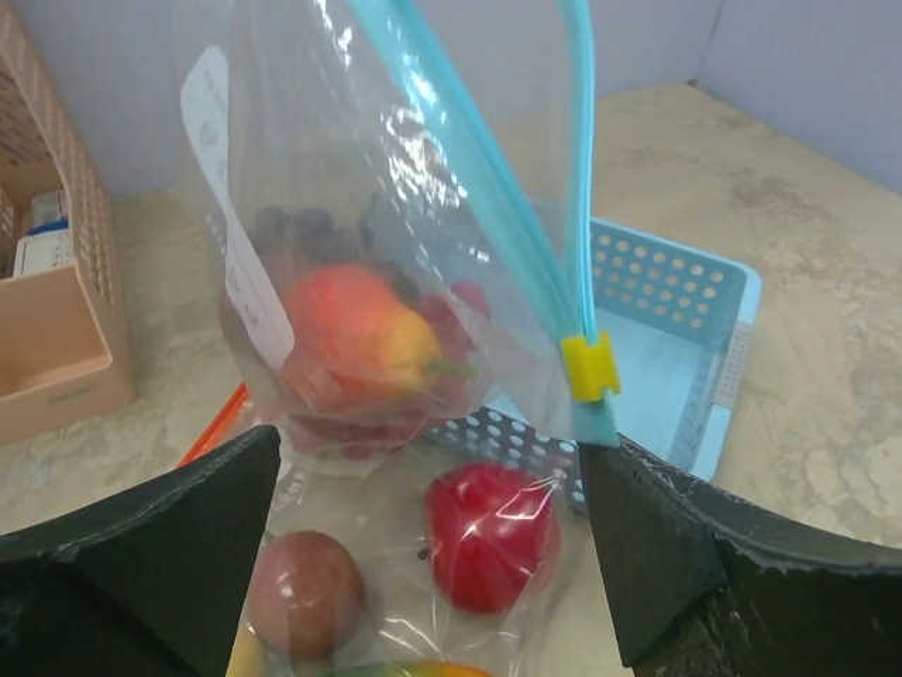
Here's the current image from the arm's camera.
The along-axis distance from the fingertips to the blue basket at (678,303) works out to 23.9 cm.
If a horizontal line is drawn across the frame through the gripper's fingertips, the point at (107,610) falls below it.
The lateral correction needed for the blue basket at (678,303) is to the right.
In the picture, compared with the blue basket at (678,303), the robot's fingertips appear lower.
